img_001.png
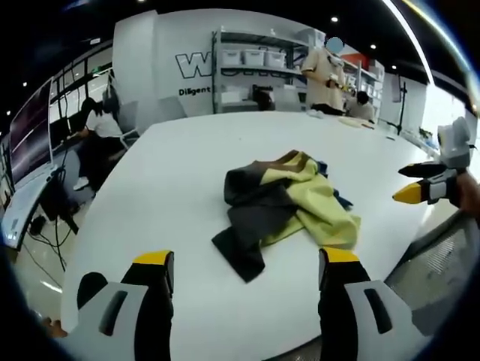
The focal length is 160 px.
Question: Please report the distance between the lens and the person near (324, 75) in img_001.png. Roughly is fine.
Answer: 1.09 m.

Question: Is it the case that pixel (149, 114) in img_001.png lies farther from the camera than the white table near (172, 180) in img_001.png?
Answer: Yes.

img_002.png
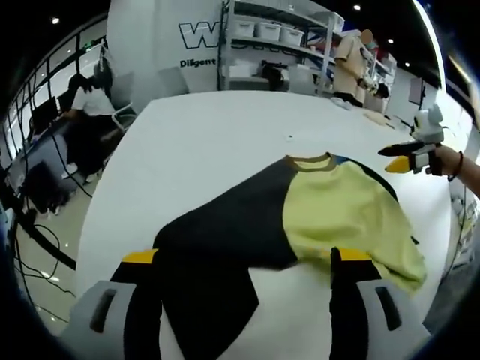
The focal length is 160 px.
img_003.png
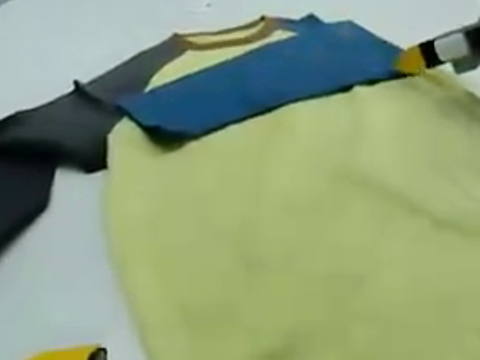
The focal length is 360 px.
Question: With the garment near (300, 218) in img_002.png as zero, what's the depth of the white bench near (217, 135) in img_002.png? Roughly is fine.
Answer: 0.17 m.

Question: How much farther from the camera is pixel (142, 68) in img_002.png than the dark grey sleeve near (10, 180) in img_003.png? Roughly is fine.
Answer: 1.10 m.

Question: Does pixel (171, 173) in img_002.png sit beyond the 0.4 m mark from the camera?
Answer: No.

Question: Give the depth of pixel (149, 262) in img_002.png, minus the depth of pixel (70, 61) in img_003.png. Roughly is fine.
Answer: -0.33 m.

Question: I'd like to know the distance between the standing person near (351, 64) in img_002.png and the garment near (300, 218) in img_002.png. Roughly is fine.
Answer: 1.41 m.

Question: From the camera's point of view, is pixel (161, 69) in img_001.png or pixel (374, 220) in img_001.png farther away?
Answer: Pixel (161, 69) in img_001.png.

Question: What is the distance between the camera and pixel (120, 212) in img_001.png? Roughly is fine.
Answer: 0.26 m.

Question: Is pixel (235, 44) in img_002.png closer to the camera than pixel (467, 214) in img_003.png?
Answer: No.

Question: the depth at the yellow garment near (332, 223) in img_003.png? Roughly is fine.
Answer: 0.21 m.

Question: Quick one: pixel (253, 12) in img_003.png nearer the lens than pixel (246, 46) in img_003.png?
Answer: No.

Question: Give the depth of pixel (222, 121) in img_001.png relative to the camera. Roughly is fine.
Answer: 0.84 m.

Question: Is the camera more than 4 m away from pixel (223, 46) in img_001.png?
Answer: No.

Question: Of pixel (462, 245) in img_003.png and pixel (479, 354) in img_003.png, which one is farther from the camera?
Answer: Pixel (462, 245) in img_003.png.

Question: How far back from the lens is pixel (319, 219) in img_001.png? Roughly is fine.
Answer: 0.23 m.

